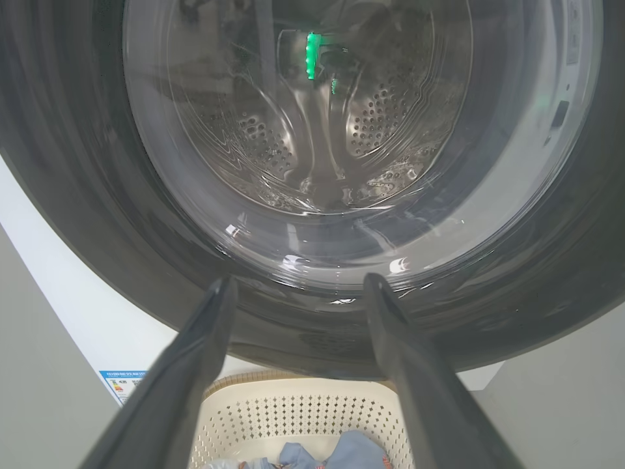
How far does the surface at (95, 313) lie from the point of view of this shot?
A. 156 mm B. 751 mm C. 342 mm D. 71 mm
C.
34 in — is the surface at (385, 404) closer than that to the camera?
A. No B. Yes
B.
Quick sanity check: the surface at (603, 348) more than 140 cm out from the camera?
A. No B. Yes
A.
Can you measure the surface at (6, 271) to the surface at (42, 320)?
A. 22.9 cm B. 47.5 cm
A.
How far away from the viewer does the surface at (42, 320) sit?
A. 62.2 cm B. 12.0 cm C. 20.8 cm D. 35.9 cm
A.
